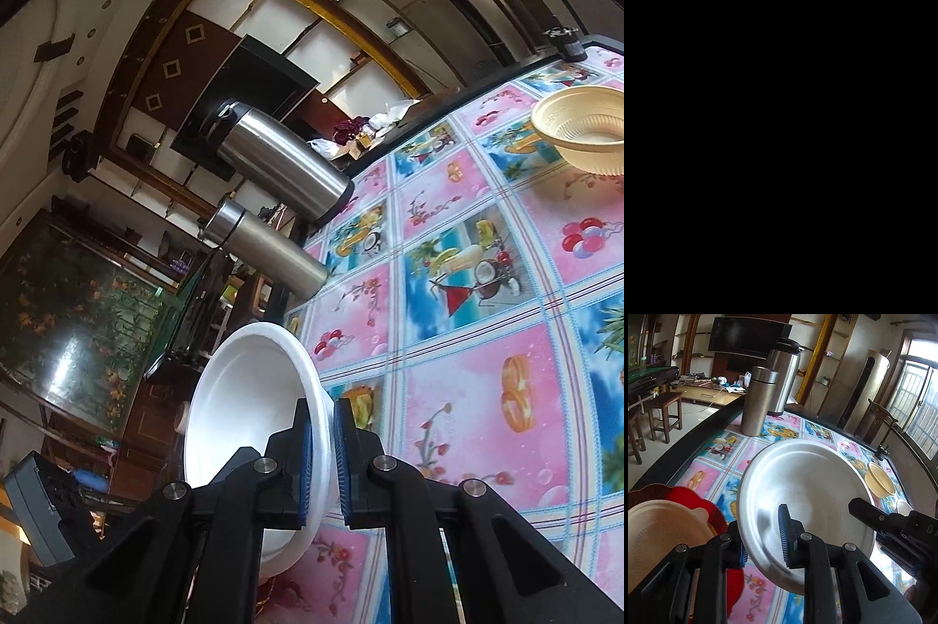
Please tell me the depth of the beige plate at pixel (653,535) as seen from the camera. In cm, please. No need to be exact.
Roughly 12cm.

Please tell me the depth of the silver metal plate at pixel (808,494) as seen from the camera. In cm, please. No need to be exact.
Roughly 16cm.

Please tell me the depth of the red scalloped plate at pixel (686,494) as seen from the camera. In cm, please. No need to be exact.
Roughly 16cm.

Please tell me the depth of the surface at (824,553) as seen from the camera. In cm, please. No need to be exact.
Roughly 6cm.

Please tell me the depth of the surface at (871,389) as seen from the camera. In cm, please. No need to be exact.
Roughly 154cm.

